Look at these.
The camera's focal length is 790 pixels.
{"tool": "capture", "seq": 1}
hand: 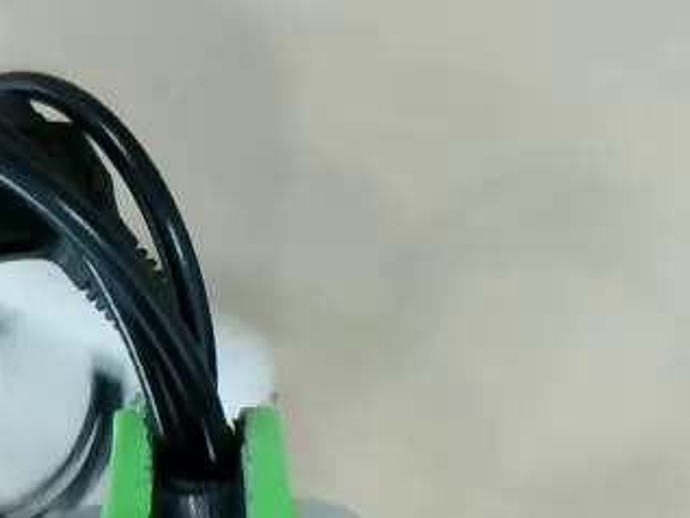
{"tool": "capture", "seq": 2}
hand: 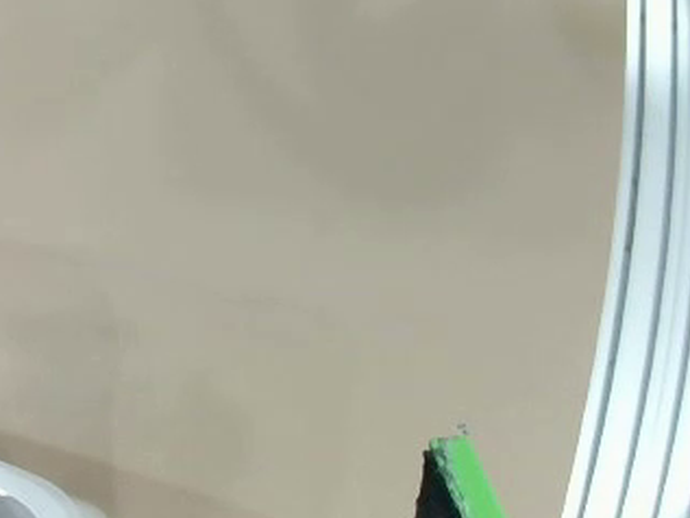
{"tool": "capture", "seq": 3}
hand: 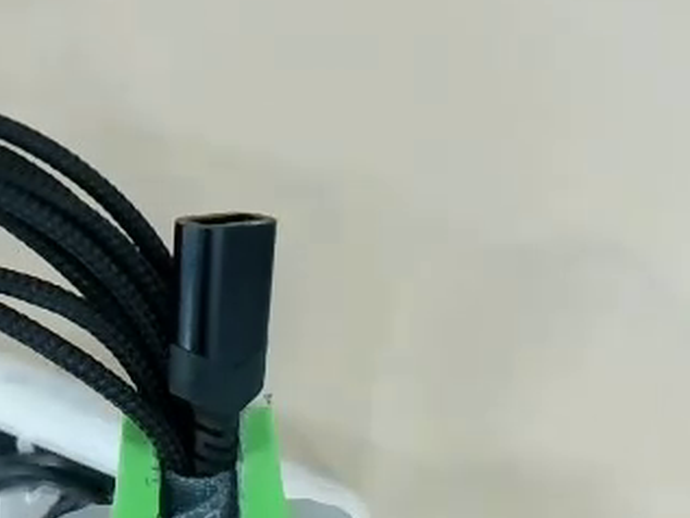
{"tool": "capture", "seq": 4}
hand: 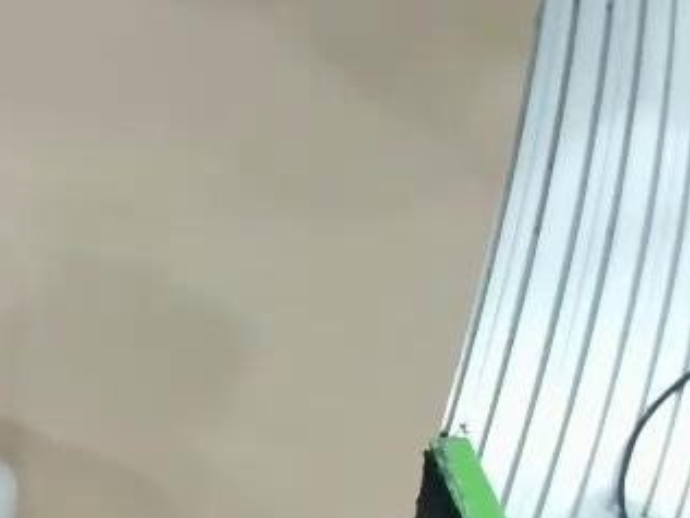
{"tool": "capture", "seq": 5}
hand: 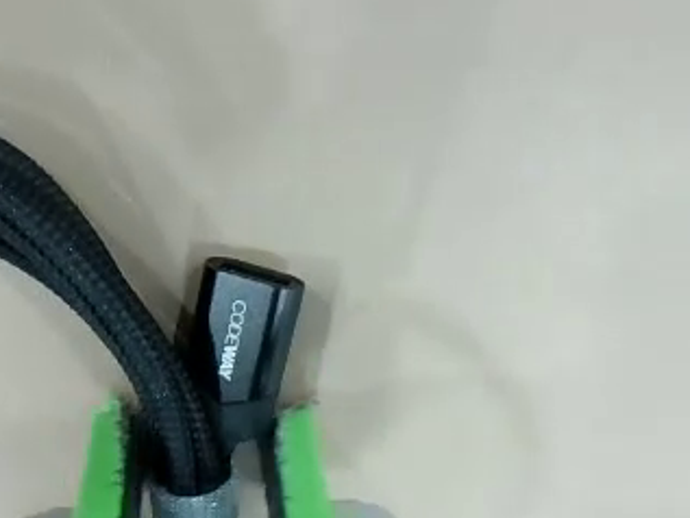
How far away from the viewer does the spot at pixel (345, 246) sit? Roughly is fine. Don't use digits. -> One hundred forty-two millimetres
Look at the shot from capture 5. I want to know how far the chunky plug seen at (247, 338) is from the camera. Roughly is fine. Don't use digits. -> One hundred thirty-six millimetres
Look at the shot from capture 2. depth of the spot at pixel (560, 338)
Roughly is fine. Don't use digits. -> Four hundred thirty-seven millimetres
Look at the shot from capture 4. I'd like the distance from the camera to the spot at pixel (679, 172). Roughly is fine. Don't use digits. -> Six hundred eighteen millimetres
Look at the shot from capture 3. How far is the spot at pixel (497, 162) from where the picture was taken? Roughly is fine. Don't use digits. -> Three hundred eighty-eight millimetres
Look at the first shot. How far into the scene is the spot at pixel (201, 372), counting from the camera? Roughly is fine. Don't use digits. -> One hundred forty millimetres
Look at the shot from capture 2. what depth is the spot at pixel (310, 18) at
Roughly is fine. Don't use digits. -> Four hundred ninety millimetres
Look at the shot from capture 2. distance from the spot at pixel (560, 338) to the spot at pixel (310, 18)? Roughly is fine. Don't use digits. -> Two hundred fifty millimetres
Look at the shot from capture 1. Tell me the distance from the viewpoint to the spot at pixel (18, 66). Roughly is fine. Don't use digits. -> Three hundred sixty-two millimetres
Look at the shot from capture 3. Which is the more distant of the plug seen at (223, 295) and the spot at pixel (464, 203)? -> The spot at pixel (464, 203)
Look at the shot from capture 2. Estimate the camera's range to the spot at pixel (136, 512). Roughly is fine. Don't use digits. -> Four hundred twenty-seven millimetres
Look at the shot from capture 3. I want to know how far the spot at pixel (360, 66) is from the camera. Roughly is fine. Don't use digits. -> Three hundred eighty-five millimetres
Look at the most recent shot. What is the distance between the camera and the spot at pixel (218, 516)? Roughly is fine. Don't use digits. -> One hundred thirty-eight millimetres
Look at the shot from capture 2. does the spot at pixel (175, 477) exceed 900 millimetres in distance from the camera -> Nope
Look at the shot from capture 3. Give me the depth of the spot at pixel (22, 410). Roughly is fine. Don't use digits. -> Two hundred ninety-three millimetres
